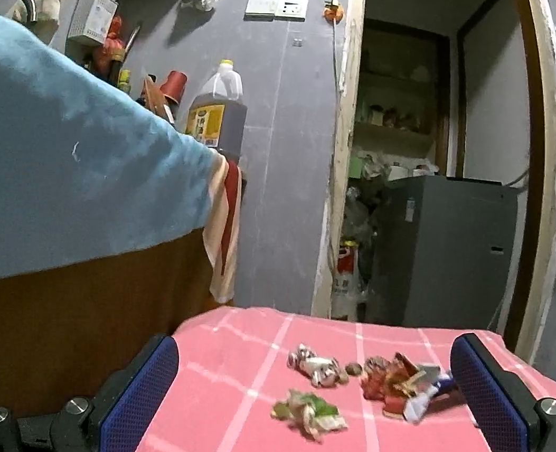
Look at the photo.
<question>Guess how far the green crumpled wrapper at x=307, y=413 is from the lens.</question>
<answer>214 millimetres</answer>
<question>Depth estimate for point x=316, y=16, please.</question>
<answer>772 millimetres</answer>
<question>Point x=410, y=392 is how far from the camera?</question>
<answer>252 millimetres</answer>
